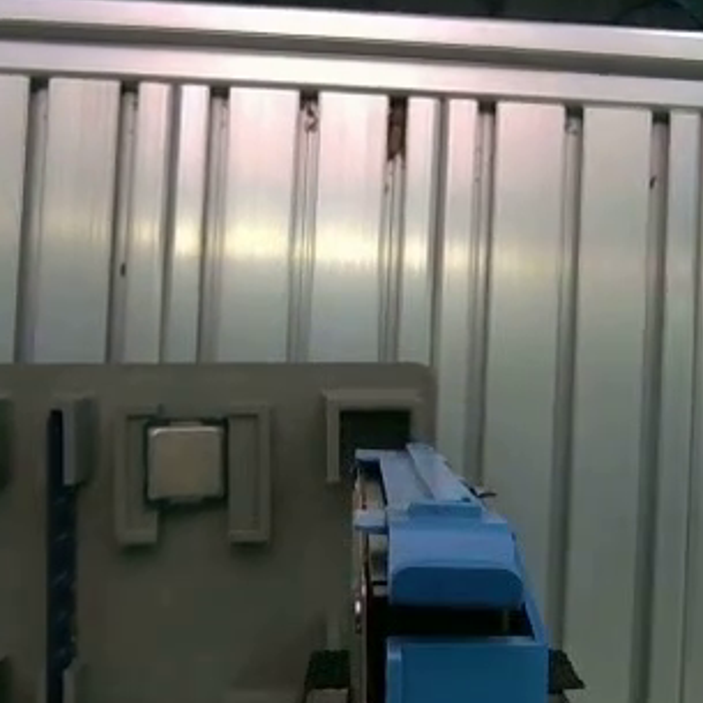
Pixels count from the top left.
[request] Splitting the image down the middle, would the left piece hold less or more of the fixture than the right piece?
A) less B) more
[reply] B) more
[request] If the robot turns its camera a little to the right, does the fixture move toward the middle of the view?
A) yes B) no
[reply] B) no
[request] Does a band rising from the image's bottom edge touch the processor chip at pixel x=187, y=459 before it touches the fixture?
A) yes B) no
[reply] B) no
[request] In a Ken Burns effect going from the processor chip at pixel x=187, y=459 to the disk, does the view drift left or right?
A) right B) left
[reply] A) right
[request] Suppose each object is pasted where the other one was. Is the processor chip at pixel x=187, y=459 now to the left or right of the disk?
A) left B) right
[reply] B) right
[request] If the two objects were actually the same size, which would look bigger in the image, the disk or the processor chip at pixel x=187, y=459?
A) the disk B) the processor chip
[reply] A) the disk
